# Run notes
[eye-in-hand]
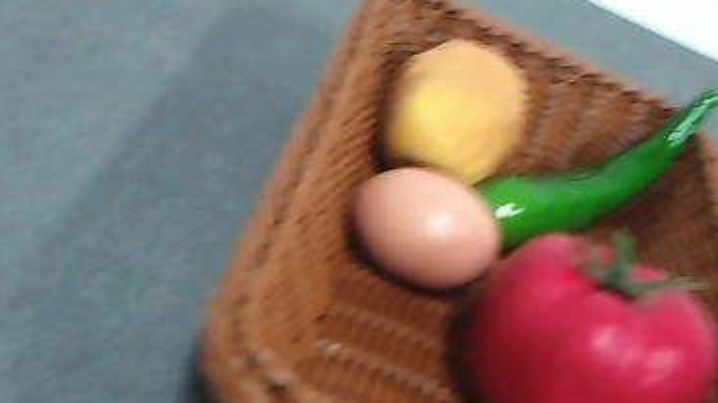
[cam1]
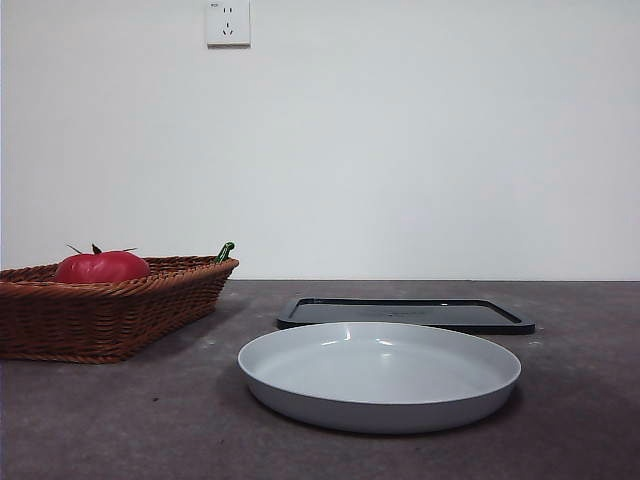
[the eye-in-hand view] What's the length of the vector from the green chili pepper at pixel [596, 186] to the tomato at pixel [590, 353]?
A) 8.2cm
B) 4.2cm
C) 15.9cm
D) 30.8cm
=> C) 15.9cm
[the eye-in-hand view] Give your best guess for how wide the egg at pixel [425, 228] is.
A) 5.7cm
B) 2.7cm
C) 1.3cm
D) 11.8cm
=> A) 5.7cm
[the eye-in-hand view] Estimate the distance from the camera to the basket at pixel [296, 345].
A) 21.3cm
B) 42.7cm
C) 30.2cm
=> C) 30.2cm
